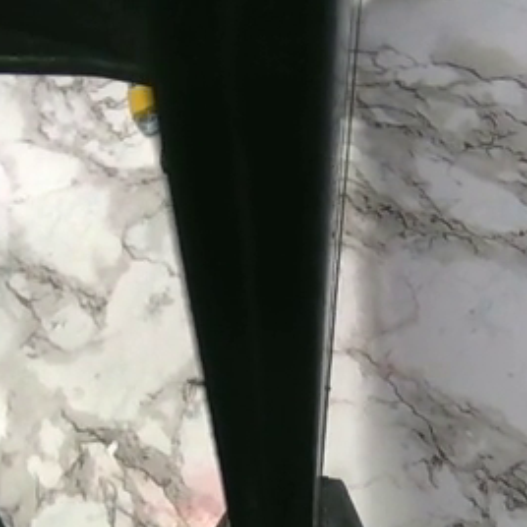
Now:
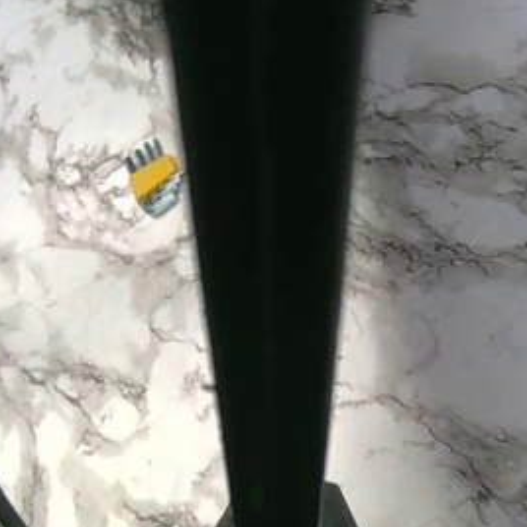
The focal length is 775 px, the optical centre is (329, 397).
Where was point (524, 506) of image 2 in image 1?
[475, 475]
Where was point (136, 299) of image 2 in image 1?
[112, 213]
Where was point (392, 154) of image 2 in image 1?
[404, 123]
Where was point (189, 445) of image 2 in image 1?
[144, 365]
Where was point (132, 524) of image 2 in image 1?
[68, 433]
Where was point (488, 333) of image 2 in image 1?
[469, 308]
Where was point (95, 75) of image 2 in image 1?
out of view
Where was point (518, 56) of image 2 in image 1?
out of view
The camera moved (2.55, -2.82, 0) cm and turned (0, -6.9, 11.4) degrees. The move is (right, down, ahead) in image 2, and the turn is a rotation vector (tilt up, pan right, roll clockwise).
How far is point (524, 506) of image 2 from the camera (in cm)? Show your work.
Match in image 1: (475, 475)
Lens distortion: small
Corrected for the turn = (475, 475) rotated by (0, 6.9, -11.4) degrees = (587, 437)
Parallax in y = 437 - 506 = -69 px
Pixels from centre = 437 - 397 = 40 px
Depth = (focal length * move down - pixels from centre * move ahead) / parallax = (775 * (-2.82) - 40 * 0) / (-69) = (-2185.5 - 0) / (-69) = -2185.5 / (-69) = 31.7 cm
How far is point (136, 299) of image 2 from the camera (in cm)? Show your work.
Match in image 1: (112, 213)
Lens distortion: small
Corrected for the turn = (112, 213) rotated by (0, 6.9, -11.4) degrees = (178, 254)
Parallax in y = 254 - 299 = -45 px
Pixels from centre = 254 - 397 = -143 px
Depth = (focal length * move down - pixels from centre * move ahead) / parallax = (775 * (-2.82) - (-143) * 0) / (-45) = (-2185.5 - 0) / (-45) = -2185.5 / (-45) = 48.6 cm
